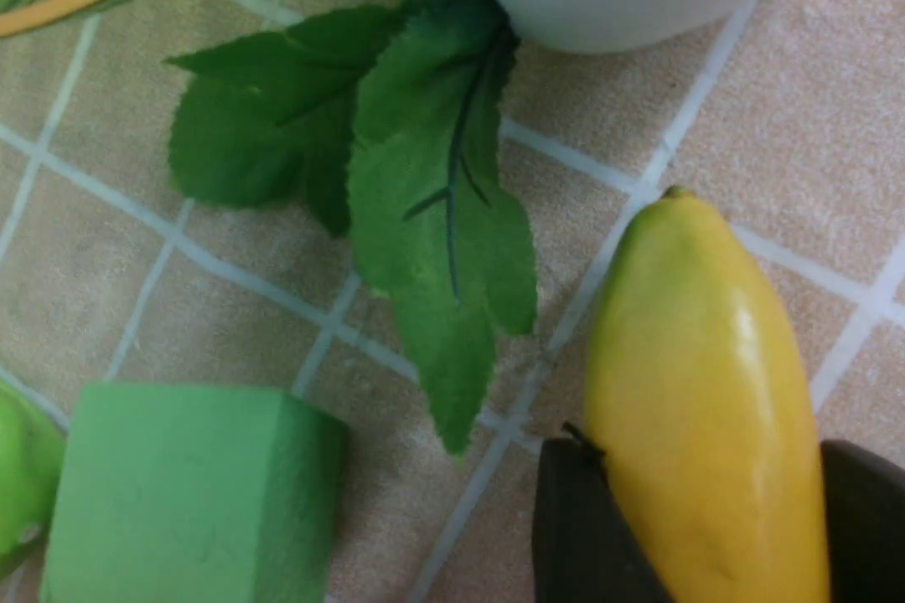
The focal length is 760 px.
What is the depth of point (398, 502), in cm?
13.4
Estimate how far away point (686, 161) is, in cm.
12.1
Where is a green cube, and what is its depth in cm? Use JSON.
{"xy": [197, 494], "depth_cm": 10.7}
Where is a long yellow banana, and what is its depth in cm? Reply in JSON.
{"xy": [708, 378], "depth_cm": 9.4}
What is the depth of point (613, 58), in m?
0.12
